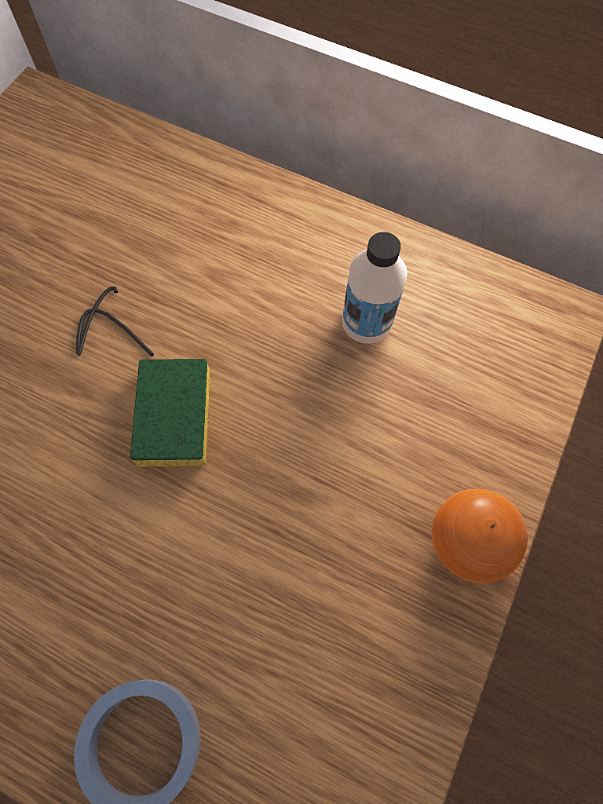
Operator: For this image, is the camera closer to the point at [372, 341] or not, when compared with the bottle at [374, 289]? Write 1 for yes and 0 for no.
Robot: 0
Operator: Which object has the greater depth, the sponge at [170, 413] or the point at [343, 26]?
Robot: point at [343, 26]
Operator: In terms of distance from the camera, does the point at [471, 494] exceed the point at [158, 347]? Write 1 for yes and 0 for no.
Robot: 0
Operator: Does the point at [241, 657] or the point at [206, 162] sit farther from the camera?
Robot: point at [206, 162]
Operator: Range to the point at [195, 752] (meters)? Roughly is fine. Leave out the unit.
Robot: 0.49
